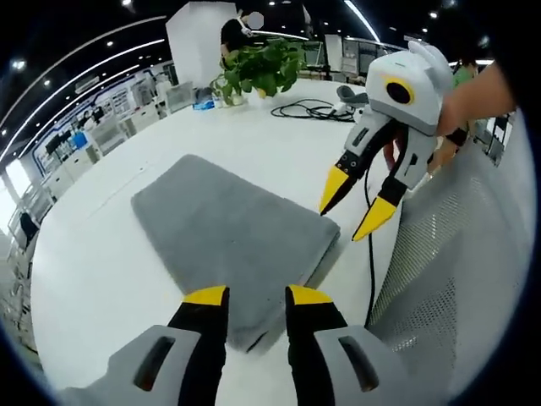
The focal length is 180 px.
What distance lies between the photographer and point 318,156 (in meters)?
0.353

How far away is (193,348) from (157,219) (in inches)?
11.01

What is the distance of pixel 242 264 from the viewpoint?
0.656ft

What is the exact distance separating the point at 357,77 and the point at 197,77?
5.354 metres

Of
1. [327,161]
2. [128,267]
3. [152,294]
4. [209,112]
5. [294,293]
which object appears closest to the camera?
[294,293]

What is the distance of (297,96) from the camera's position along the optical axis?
78.6cm

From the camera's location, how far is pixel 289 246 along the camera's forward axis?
0.676 ft

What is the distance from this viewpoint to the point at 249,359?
0.128 metres

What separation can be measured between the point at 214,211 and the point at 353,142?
21.6cm

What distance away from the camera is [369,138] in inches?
5.99

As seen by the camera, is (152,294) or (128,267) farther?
(128,267)

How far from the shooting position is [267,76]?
512 mm

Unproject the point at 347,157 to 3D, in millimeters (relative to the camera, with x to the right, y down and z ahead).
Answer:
(84, -49, 165)

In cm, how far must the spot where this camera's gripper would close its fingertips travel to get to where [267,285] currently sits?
5.8

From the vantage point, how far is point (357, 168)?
15.8 centimetres

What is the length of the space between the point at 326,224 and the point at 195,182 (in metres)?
0.254

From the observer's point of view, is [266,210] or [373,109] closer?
[373,109]

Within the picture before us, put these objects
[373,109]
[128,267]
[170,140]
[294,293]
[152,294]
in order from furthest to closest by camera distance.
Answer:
[170,140] → [128,267] → [152,294] → [373,109] → [294,293]

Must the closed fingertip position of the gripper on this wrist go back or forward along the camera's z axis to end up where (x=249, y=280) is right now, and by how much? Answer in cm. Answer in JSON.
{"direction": "forward", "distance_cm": 5.8}

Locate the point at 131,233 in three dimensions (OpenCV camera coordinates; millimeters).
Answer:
(-242, 50, 256)

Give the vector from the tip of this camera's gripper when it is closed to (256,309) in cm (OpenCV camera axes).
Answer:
(-0.6, 5.1, 3.1)

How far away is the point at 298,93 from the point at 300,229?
2.961 ft

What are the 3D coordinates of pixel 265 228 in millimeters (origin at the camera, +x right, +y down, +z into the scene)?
(0, 30, 235)

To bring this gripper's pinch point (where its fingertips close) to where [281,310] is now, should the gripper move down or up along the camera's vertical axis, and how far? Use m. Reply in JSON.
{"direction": "down", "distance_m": 0.050}

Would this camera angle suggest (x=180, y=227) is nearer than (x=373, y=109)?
No

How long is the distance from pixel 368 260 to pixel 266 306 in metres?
0.133

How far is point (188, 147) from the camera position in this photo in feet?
1.512
